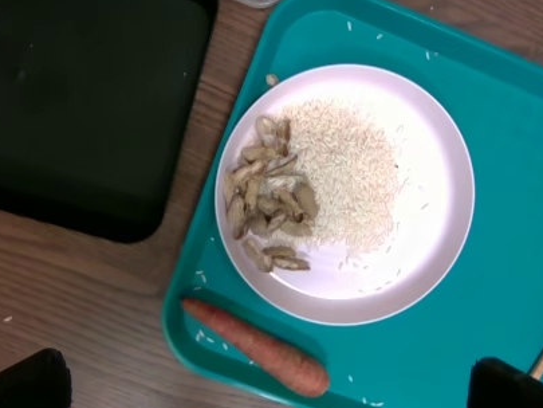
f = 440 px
The sideways direction that takes the gripper away from the carrot located at 294,368 is left.
In this shot, the vertical image direction of the carrot located at 294,368 with respect to the white round plate located at 354,290 is down.
As seen in the photo, from the white round plate located at 354,290 the gripper is off to the left.
